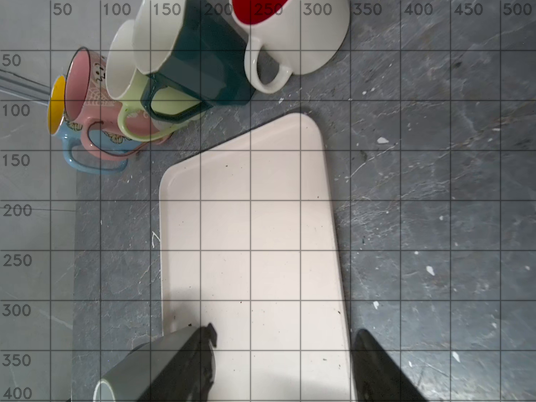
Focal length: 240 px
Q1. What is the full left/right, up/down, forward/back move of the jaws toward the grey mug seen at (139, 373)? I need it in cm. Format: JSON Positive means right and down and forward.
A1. {"right_cm": -14, "down_cm": 17, "forward_cm": 9}

